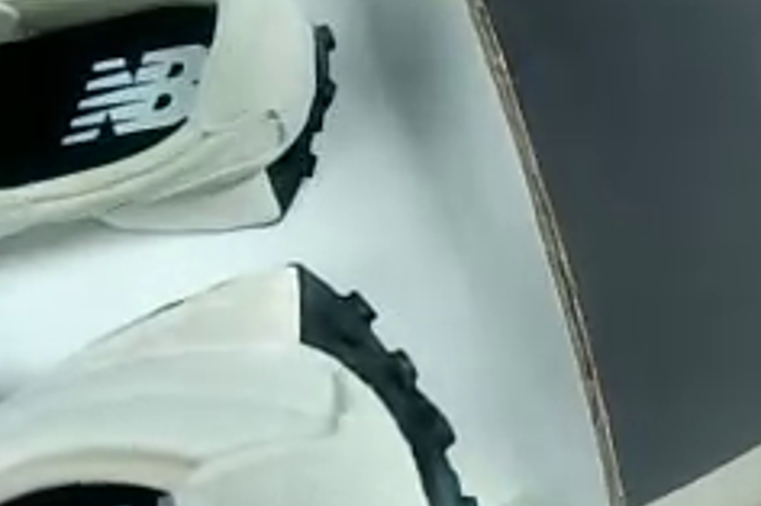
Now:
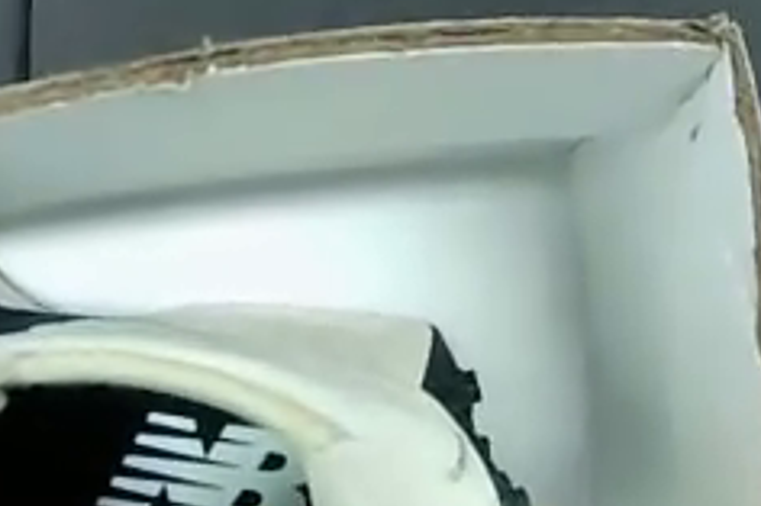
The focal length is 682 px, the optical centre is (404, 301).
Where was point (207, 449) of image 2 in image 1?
[133, 79]
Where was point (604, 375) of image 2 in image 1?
[388, 27]
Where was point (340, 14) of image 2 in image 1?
out of view
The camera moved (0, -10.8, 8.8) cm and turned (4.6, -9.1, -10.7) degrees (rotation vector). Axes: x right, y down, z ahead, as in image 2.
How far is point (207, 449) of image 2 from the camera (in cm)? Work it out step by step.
Match in image 1: (133, 79)
Lens distortion: too large to triangulate
Depth by eye: about 15.0 cm
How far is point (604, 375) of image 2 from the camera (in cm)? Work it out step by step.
Match in image 1: (388, 27)
Lens distortion: too large to triangulate
Depth by eye: about 18.4 cm
